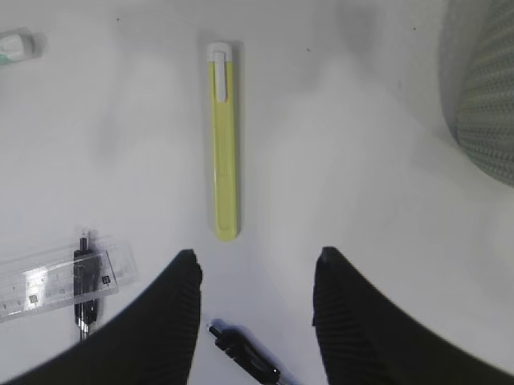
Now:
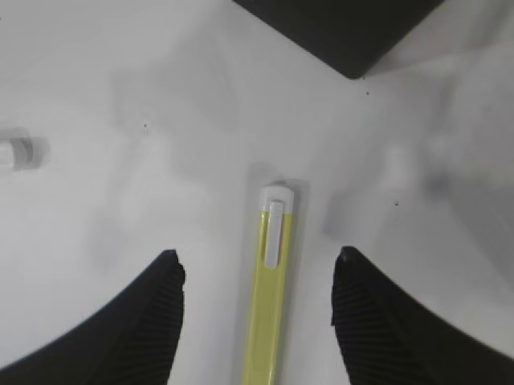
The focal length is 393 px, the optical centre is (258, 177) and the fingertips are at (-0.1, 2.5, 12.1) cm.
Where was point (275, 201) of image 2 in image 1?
[217, 52]
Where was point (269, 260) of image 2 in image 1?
[220, 95]
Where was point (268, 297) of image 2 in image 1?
[223, 124]
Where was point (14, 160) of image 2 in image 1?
[23, 48]
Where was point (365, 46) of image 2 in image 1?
out of view
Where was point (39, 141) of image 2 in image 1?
[39, 36]
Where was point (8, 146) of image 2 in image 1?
[17, 37]
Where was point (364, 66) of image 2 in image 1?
out of view
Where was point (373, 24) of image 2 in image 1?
out of view
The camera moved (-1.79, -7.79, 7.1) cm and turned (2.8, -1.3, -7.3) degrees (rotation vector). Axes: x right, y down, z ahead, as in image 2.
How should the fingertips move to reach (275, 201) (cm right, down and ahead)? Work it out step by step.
Match in image 1: (217, 52)
Lens distortion: small
Corrected for the turn = (217, 52) rotated by (-2.8, 1.3, 7.3) degrees = (241, 69)
Parallax in y = 69 - 201 = -132 px
Pixels from centre = 69 - 177 = -108 px
Depth = (focal length * move down - pixels from centre * move ahead) / parallax = (393 * (-7.79) - (-108) * 7.1) / (-132) = (-3061.47 - (-766.8)) / (-132) = -2294.67 / (-132) = 17.4 cm
Right of the camera = (x - centre x) * depth / focal length = (275 - 258) * 17.4 / 393 = 0.8 cm
Down from the camera = (y - centre y) * depth / focal length = (201 - 177) * 17.4 / 393 = 1.1 cm
Offset = (right, down, depth) - fingertips = (0.8, 1.1, 17.4) - (-0.1, 2.5, 12.1) = (0.9, -1.4, 5.3) cm
Between the fingers? no
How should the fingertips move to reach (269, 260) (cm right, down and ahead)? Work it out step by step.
Match in image 1: (220, 95)
Lens distortion: small
Corrected for the turn = (220, 95) rotated by (-2.8, 1.3, 7.3) degrees = (239, 111)
Parallax in y = 111 - 260 = -149 px
Pixels from centre = 111 - 177 = -66 px
Depth = (focal length * move down - pixels from centre * move ahead) / parallax = (393 * (-7.79) - (-66) * 7.1) / (-149) = (-3061.47 - (-468.6)) / (-149) = -2592.87 / (-149) = 17.4 cm
Right of the camera = (x - centre x) * depth / focal length = (269 - 258) * 17.4 / 393 = 0.5 cm
Down from the camera = (y - centre y) * depth / focal length = (260 - 177) * 17.4 / 393 = 3.7 cm
Offset = (right, down, depth) - fingertips = (0.5, 3.7, 17.4) - (-0.1, 2.5, 12.1) = (0.6, 1.2, 5.3) cm
Between the fingers? no
